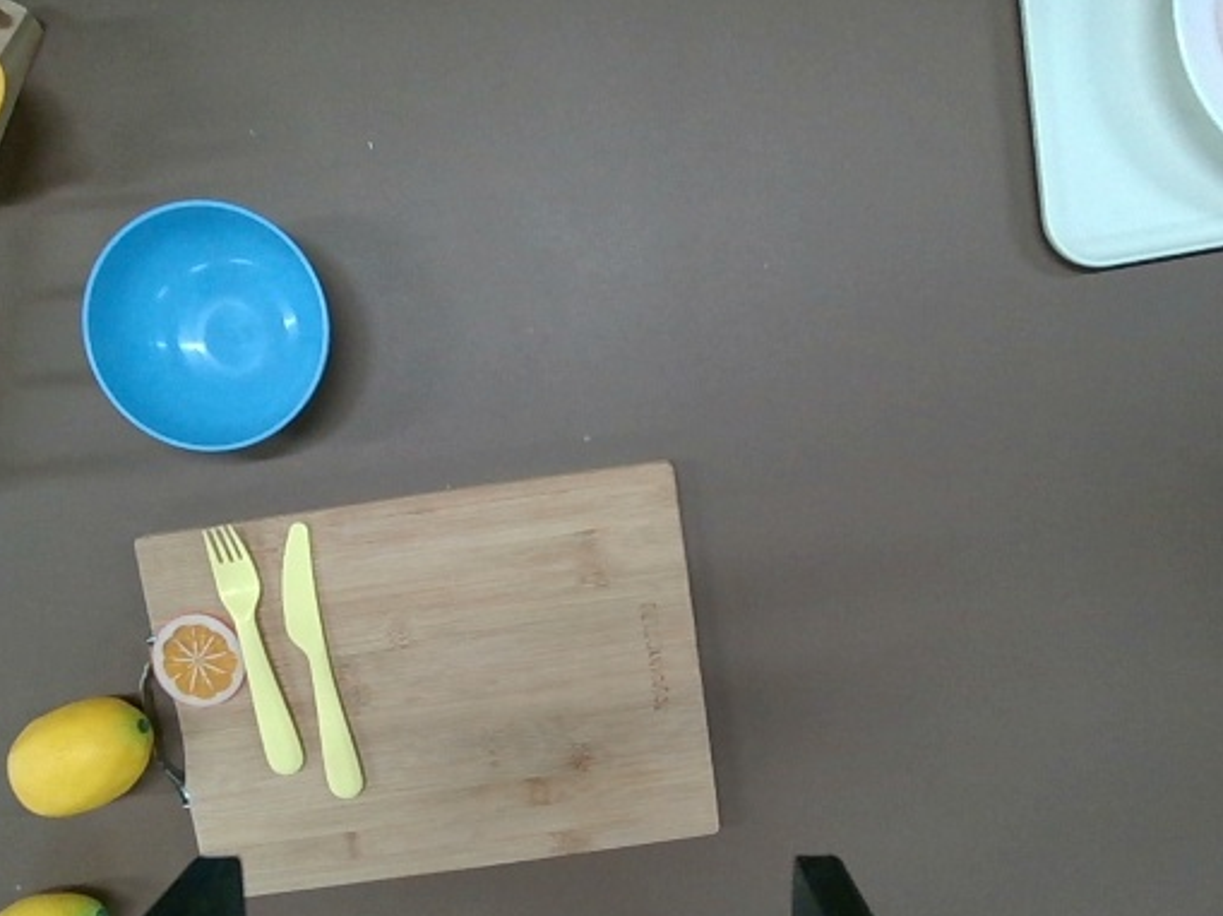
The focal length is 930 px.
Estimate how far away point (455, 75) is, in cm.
53.9
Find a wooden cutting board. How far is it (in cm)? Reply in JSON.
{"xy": [510, 623], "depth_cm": 56.7}
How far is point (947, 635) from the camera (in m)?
0.582
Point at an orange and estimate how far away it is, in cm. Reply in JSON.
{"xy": [195, 657], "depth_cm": 56.8}
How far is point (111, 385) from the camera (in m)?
0.512
